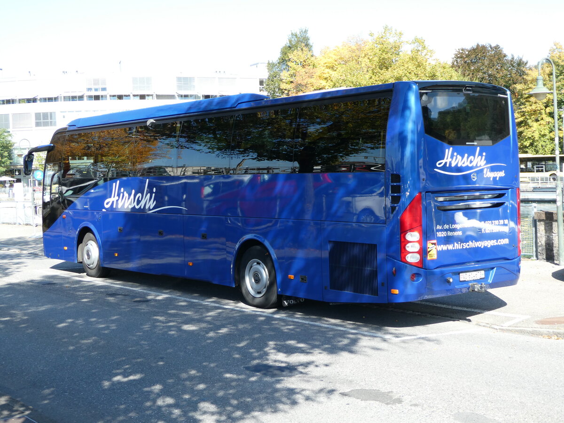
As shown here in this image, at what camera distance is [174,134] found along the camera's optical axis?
1172 centimetres

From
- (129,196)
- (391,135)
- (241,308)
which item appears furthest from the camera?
(129,196)

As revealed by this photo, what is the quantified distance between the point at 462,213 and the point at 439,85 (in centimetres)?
174

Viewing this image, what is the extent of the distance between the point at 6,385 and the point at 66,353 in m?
1.19

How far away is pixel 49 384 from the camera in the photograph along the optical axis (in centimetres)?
650

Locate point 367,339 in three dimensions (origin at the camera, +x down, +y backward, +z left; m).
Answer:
(1.67, -8.10, -1.11)

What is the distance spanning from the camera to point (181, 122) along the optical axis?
38.1ft

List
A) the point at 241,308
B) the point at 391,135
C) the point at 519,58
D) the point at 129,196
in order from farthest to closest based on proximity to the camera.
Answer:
the point at 519,58 > the point at 129,196 > the point at 241,308 > the point at 391,135

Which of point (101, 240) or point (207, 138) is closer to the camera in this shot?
point (207, 138)

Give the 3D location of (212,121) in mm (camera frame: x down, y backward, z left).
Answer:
(-1581, -10984, 1232)

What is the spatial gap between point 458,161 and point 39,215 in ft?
89.0

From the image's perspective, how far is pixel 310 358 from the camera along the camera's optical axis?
7.17m

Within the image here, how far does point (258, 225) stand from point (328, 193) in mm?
1648

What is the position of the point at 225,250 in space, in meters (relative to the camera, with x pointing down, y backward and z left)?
(0.67, -10.75, 0.97)

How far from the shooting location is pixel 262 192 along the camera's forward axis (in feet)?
32.6

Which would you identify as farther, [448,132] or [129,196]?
[129,196]

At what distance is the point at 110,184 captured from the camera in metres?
13.3

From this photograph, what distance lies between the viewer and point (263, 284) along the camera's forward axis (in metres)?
10.2

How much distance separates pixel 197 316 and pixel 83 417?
4.37 metres

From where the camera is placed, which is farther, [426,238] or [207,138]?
[207,138]

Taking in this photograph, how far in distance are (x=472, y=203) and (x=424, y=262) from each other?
3.90 feet

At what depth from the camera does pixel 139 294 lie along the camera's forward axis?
12.1 meters

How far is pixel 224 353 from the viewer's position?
7492 mm
